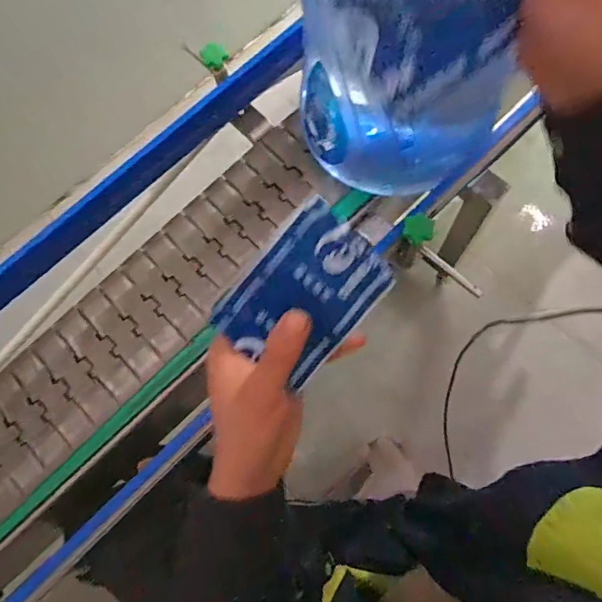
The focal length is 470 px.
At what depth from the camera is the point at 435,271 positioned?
125.8cm

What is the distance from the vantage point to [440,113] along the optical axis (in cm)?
58.0

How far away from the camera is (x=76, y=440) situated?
0.602 metres

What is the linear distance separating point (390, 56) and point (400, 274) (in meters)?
1.084

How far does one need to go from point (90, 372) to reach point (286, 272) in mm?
425

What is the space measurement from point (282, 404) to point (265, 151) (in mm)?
492

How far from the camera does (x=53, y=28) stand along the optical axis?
0.713m

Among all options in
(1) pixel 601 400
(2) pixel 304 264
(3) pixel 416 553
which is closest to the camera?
(2) pixel 304 264

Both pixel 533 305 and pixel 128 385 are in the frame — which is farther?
pixel 533 305

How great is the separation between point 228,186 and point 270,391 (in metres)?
0.454

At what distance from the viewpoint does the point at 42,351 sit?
2.056ft

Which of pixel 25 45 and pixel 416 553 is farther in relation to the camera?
pixel 25 45

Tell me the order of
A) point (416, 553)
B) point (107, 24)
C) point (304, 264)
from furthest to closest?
point (107, 24) → point (416, 553) → point (304, 264)

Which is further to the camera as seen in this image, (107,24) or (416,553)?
(107,24)

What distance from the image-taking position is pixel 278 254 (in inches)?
11.64

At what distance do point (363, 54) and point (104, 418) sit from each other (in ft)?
1.816

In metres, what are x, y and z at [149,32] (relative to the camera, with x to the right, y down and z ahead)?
(-0.262, -0.462, 0.807)

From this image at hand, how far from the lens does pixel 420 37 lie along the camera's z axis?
19.9cm

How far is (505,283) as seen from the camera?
1229mm

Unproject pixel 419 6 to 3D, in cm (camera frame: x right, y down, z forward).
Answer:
(4.9, -12.1, 19.3)

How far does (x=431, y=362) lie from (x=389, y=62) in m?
1.163

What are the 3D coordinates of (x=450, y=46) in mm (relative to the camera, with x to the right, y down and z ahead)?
(65, -110, 203)

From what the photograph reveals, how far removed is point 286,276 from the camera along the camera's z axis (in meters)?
0.299
